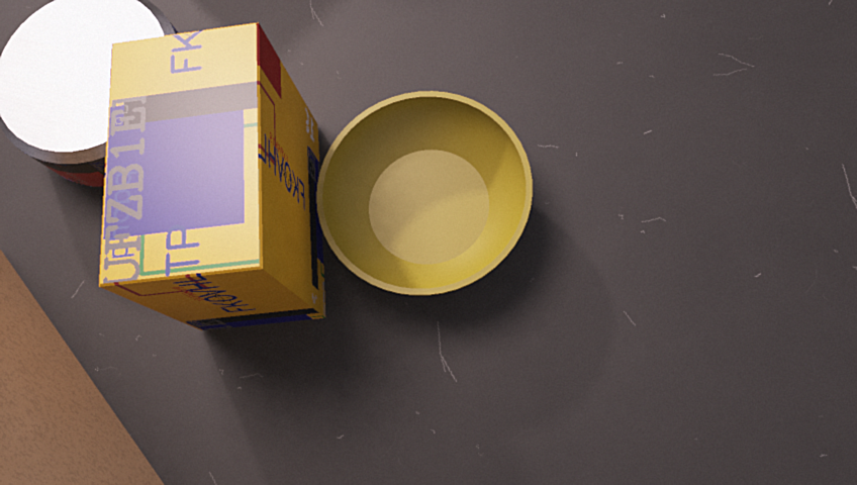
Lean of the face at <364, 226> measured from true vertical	52°
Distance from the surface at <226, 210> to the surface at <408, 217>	0.092 meters
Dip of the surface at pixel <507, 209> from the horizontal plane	46°
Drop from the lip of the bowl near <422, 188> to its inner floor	0.020 meters
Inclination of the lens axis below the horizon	72°
